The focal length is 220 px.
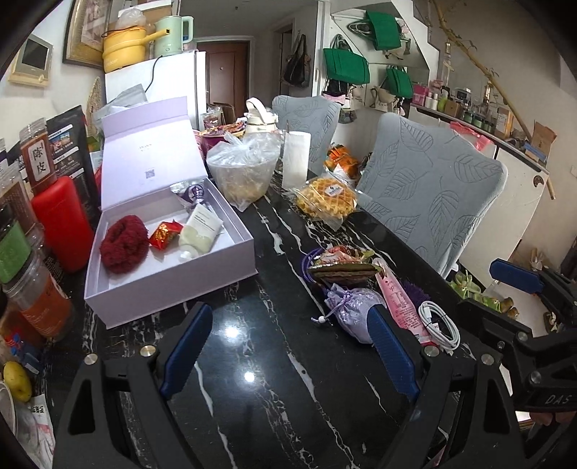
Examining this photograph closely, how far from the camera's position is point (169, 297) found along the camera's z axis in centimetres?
23.0

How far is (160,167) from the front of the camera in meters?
0.365

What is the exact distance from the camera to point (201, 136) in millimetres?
518

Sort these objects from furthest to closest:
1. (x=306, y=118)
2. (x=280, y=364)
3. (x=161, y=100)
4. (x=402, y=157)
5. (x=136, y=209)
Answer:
1. (x=306, y=118)
2. (x=402, y=157)
3. (x=161, y=100)
4. (x=136, y=209)
5. (x=280, y=364)

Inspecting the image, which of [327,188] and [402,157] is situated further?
[402,157]

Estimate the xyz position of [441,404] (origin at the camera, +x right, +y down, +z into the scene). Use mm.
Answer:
(46, 47, 40)

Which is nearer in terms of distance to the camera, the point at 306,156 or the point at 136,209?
the point at 136,209

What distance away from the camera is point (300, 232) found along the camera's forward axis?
0.364 m

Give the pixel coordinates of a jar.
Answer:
(38,159)

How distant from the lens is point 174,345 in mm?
74

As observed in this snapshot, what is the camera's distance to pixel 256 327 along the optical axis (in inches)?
8.98

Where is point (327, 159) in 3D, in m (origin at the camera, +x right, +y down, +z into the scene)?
(0.386, -0.805, 1.969)

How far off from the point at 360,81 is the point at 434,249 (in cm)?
180.7

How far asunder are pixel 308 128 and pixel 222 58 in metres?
3.512

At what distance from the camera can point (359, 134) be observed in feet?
6.945

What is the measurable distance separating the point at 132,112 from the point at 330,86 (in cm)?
184.7

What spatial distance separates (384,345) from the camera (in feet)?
0.285

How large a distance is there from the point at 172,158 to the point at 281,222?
260 mm
